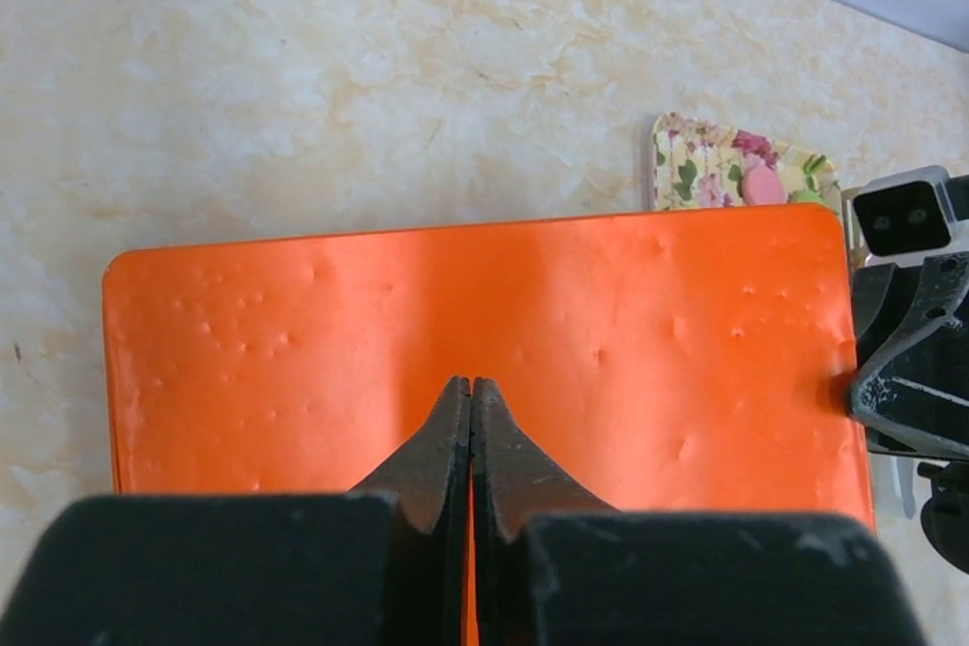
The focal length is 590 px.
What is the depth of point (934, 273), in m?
0.295
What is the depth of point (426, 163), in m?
0.391
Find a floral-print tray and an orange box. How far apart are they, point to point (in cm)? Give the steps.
Floral-print tray: pixel (706, 153), depth ~ 49.1 cm
Orange box: pixel (653, 325), depth ~ 25.2 cm
Gap in the image plane ~ 18.3 cm
Depth gap = 49.1 - 25.2 = 23.9 cm
Distance = sqrt(gap in the image plane**2 + depth gap**2) = sqrt(18.3**2 + 23.9**2) = 30.1 cm
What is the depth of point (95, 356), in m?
0.301
